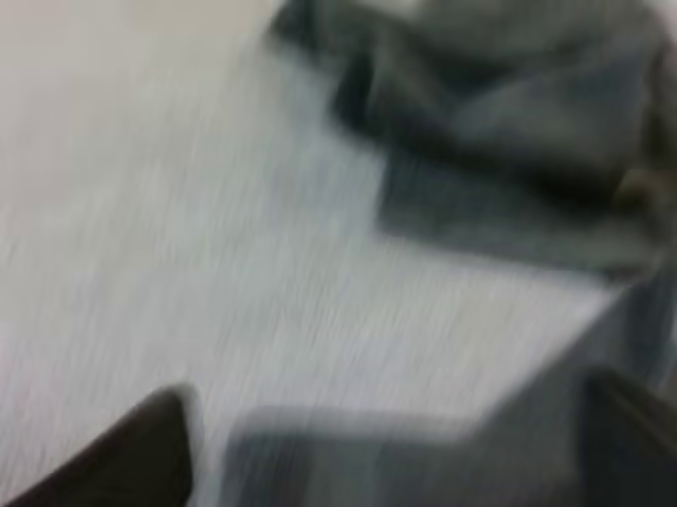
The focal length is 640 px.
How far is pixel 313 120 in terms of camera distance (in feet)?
1.122

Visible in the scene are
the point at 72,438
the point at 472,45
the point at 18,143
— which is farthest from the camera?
the point at 472,45

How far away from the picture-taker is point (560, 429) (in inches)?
11.10

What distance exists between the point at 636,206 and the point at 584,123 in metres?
0.055

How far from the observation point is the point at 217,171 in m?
0.308

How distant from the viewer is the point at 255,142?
1.061 feet

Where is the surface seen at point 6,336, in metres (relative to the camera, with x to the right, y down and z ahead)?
(-0.128, 0.027, 0.241)

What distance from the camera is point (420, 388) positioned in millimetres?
275

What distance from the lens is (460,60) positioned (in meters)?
0.339

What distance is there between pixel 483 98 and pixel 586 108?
0.182 feet

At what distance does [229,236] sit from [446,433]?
128 mm

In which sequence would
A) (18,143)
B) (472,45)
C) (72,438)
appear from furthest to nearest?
(472,45), (18,143), (72,438)

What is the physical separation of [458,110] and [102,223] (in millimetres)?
180

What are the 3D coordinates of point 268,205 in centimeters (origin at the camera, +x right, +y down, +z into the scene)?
(-4.0, -2.8, 30.5)

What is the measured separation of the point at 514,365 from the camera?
0.963ft

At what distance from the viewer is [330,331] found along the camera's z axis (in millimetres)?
278

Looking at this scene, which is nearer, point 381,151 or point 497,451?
point 497,451

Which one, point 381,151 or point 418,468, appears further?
point 381,151

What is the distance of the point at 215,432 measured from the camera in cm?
24.3

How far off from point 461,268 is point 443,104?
8.4 centimetres

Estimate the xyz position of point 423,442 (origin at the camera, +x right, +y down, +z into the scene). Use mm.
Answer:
(29, 72, 263)

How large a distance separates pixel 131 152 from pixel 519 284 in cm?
19.6

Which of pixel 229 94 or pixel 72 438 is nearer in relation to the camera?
pixel 72 438
